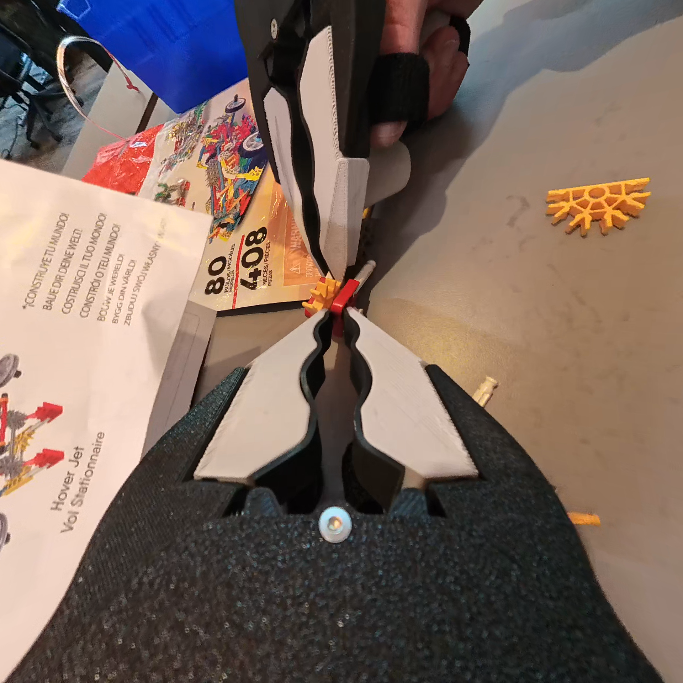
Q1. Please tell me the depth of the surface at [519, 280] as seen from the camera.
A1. about 0.144 meters

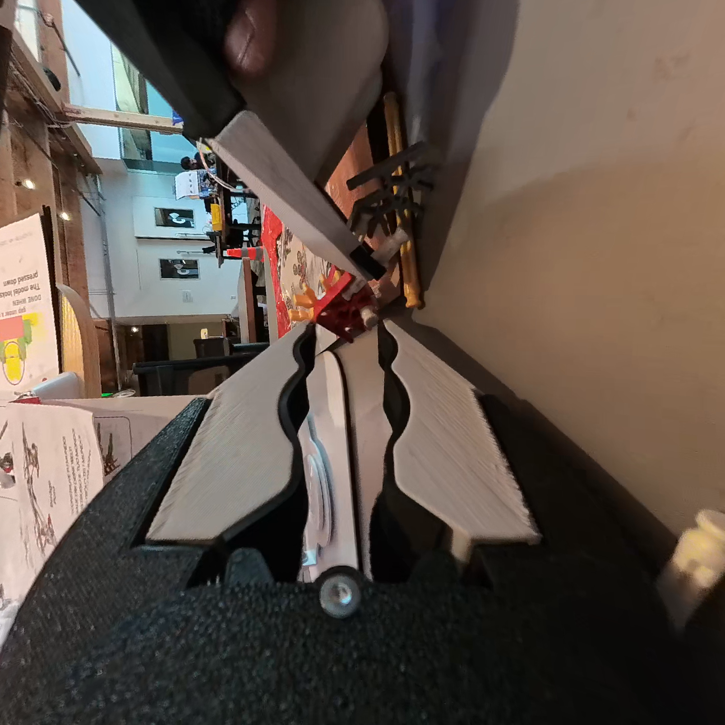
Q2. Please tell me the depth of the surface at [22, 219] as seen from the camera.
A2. about 0.217 meters

